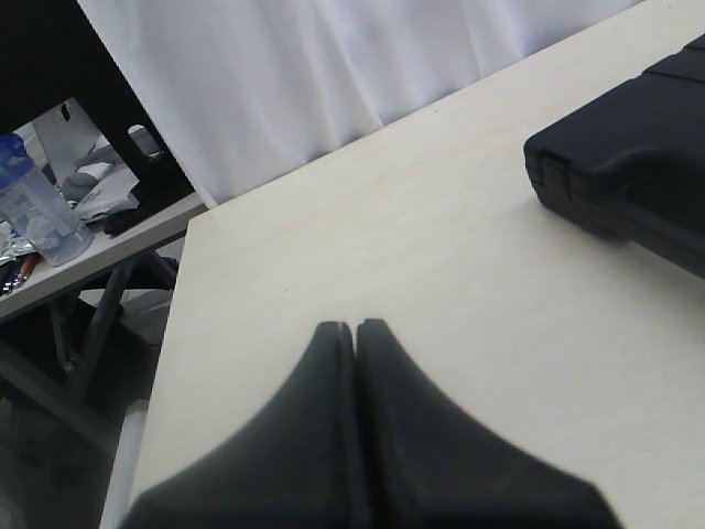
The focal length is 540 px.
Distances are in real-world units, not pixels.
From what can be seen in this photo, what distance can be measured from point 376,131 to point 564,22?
25.2 cm

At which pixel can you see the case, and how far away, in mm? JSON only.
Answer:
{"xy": [622, 165], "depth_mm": 343}

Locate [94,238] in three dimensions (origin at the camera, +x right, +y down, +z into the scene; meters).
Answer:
(-0.381, -0.002, 0.814)

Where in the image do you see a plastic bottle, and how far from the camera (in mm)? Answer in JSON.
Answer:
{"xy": [33, 205], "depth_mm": 752}

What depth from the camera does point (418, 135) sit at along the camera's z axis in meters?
0.611

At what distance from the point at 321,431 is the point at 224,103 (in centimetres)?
58.5

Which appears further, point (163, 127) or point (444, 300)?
point (163, 127)

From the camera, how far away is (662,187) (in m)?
0.335

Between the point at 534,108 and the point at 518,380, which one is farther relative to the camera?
the point at 534,108

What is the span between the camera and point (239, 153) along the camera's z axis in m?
0.652

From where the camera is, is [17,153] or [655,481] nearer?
[655,481]

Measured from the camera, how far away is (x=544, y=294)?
0.352m

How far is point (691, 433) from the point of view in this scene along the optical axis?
0.834ft

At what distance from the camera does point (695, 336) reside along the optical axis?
0.943 ft

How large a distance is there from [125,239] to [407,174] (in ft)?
1.411

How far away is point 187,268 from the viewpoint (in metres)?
0.596

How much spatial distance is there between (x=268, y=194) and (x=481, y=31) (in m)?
0.312

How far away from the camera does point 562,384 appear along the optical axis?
0.301m

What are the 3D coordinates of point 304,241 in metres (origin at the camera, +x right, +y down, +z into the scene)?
(-0.045, 0.002, 0.537)
